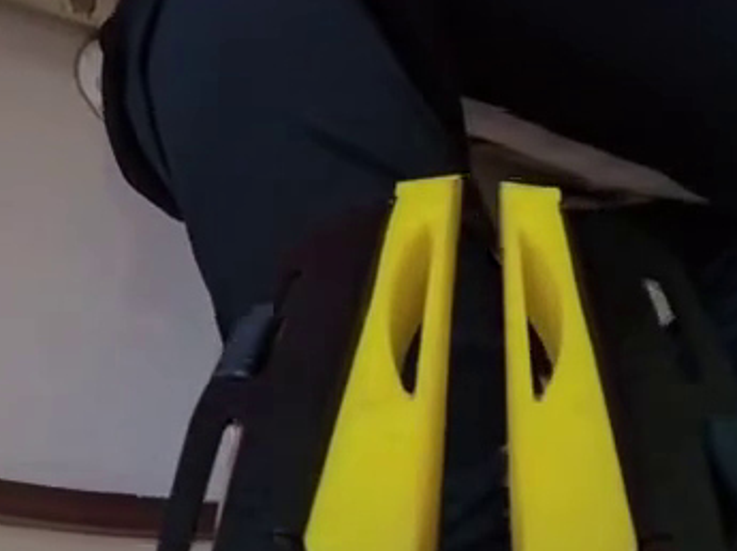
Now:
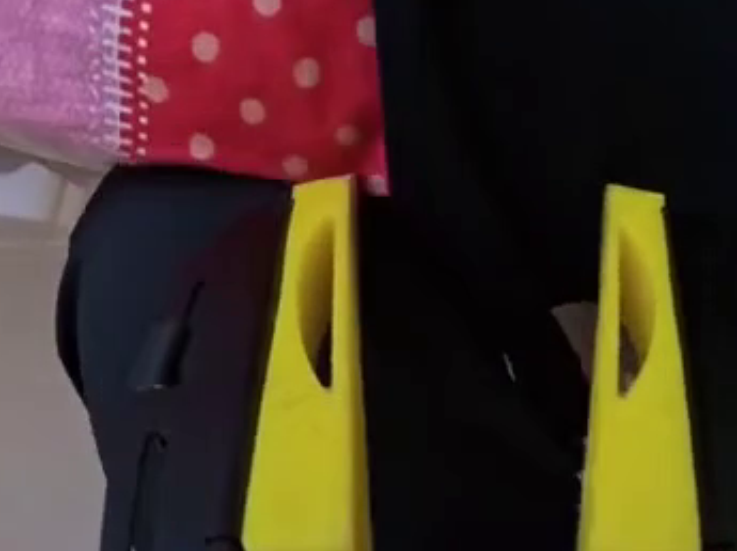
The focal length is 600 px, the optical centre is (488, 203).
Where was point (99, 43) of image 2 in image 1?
out of view
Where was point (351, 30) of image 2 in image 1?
out of view
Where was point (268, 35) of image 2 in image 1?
out of view
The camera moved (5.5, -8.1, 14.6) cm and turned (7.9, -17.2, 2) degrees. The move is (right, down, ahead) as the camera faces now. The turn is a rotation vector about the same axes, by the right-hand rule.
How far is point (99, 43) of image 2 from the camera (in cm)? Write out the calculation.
In image 1: out of view, so can't triangulate
Estimated depth ≈ 13.4 cm
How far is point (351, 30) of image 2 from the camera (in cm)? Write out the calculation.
In image 1: out of view, so can't triangulate
Estimated depth ≈ 14.5 cm
